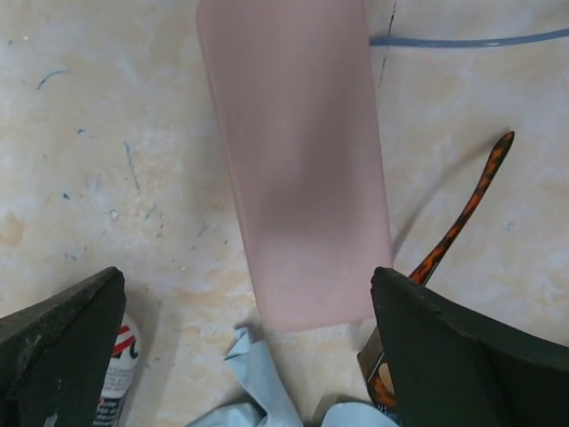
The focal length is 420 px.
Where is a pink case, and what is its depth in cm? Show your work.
Pixel: (284, 36)
Endpoints: (229, 161), (377, 132)
Size in the image = sqrt((377 - 229)^2 + (161 - 132)^2) = 151 px
Physical size: about 6.6 cm
Depth = focal length * physical size / size in the image = 420 * 6.6 / 151 = 18.4 cm
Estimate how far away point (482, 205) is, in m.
0.23
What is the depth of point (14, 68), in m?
0.20
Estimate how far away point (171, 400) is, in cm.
25.9
